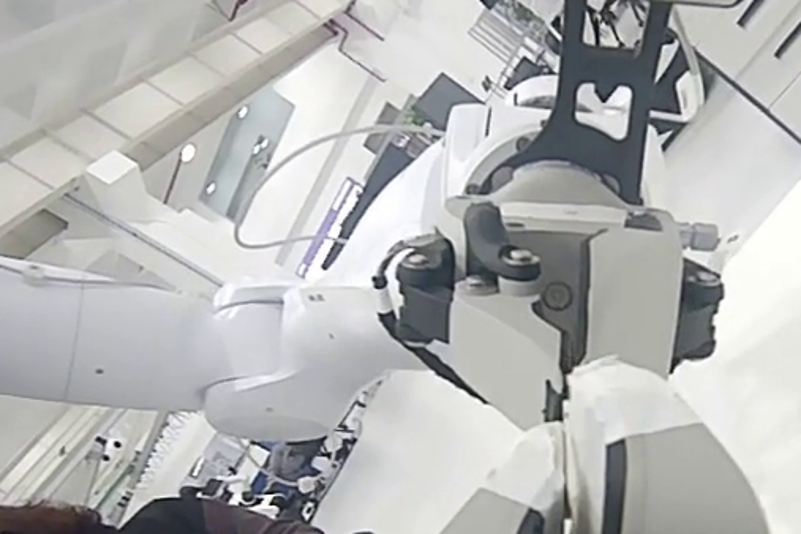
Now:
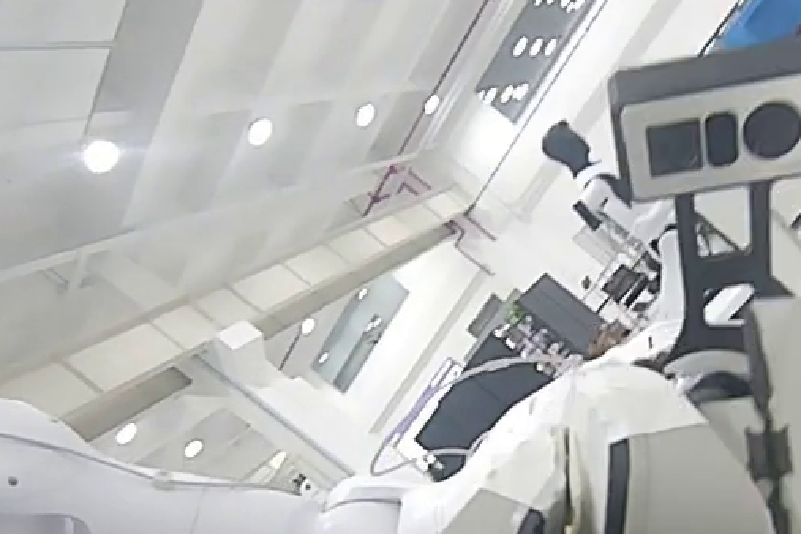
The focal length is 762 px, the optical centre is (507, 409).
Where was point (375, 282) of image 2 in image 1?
[255, 96]
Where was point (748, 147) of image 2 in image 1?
moved
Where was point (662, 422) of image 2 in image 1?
moved
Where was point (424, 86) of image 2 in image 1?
out of view
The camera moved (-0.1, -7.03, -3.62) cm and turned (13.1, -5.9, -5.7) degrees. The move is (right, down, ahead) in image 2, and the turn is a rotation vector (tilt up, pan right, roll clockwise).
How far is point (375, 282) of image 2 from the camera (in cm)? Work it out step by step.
In image 1: (255, 96)
Lens distortion: small
Corrected for the turn = (255, 96) rotated by (-13.1, 5.9, 5.7) degrees = (374, 273)
Shift in y = 273 - 282 = -9 px, too small to triangulate
Depth by eye ≈ 566.6 cm
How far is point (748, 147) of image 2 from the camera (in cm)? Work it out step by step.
In image 1: it moved, so can't triangulate
Depth by eye ≈ 23.1 cm
